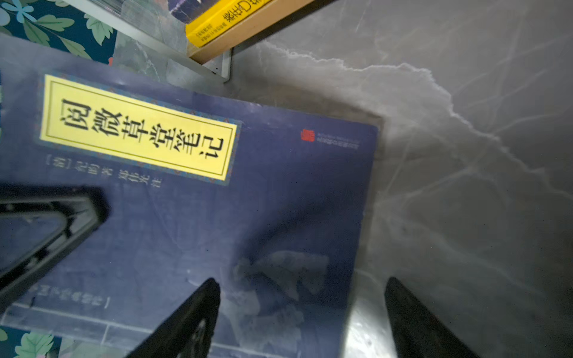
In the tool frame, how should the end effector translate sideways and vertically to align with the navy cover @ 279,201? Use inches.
It's 0.4 inches left and 0.9 inches up.
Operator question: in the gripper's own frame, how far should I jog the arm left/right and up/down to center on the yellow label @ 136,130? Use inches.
Move 3.4 inches left and 2.3 inches up.
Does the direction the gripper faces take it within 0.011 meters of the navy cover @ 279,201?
no
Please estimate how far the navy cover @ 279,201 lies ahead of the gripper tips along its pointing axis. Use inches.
Around 1.3 inches forward.
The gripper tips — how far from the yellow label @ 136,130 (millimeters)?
Close to 112 millimeters.
